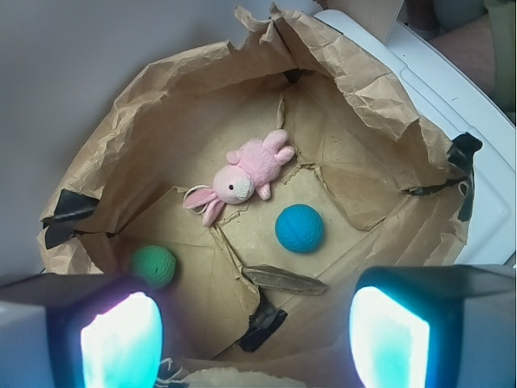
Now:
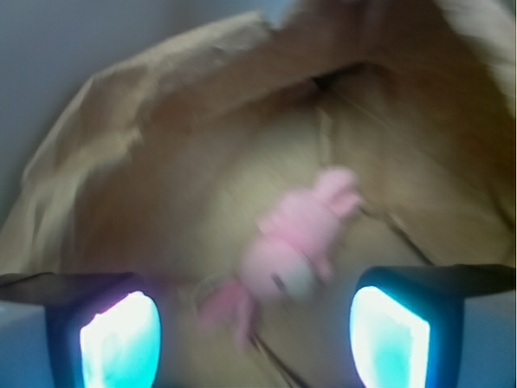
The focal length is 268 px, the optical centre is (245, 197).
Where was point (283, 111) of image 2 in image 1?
[264, 93]
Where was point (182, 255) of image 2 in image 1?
[185, 173]
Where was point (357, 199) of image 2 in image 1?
[293, 153]
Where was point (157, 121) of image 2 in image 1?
[179, 88]
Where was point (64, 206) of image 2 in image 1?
[129, 119]
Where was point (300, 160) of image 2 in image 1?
[268, 126]
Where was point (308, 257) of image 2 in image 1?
[253, 181]
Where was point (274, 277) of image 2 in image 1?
[229, 186]
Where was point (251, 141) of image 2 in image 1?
[239, 110]
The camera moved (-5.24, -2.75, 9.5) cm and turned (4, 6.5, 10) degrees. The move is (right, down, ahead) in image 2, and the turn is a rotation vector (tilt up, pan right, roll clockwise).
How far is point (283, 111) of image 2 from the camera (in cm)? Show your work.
In image 1: (264, 93)
Lens distortion: small
Corrected for the turn = (264, 93) rotated by (-4, -6.5, -10) degrees = (217, 115)
Shift in x = 217 - 283 = -66 px
Pixels from centre = 217 - 245 = -28 px
Depth = (focal length * move right - pixels from centre * move ahead) / shift = (268 * (-5.24) - (-28) * 9.5) / (-66) = (-1404.32 - (-266)) / (-66) = -1138.32 / (-66) = 17.2 cm
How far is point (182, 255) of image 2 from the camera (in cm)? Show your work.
In image 1: (185, 173)
Lens distortion: small
Corrected for the turn = (185, 173) rotated by (-4, -6.5, -10) degrees = (151, 205)
Shift in y = 205 - 255 = -50 px
Pixels from centre = 205 - 197 = 8 px
Depth = (focal length * move down - pixels from centre * move ahead) / shift = (268 * (-2.75) - 8 * 9.5) / (-50) = (-737 - 76) / (-50) = -813 / (-50) = 16.3 cm
